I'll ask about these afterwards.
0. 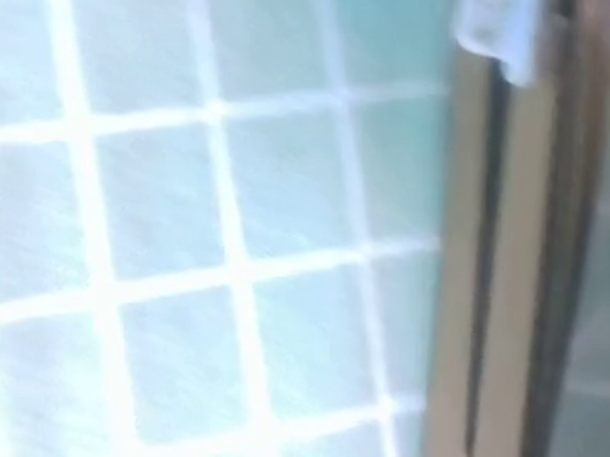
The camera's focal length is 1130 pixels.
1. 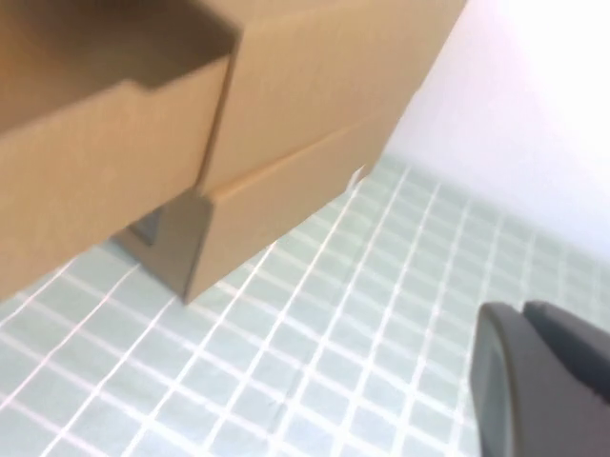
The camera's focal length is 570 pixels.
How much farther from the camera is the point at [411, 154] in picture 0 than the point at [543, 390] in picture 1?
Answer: 11.0 inches
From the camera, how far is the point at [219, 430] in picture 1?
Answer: Approx. 17.8 inches
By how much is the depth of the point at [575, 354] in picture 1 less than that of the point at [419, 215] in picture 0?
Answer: 10.5 inches
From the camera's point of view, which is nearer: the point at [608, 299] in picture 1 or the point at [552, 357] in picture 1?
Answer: The point at [552, 357] in picture 1
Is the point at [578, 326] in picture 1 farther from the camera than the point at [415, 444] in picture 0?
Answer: No
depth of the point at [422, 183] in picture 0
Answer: Approx. 14.1 inches
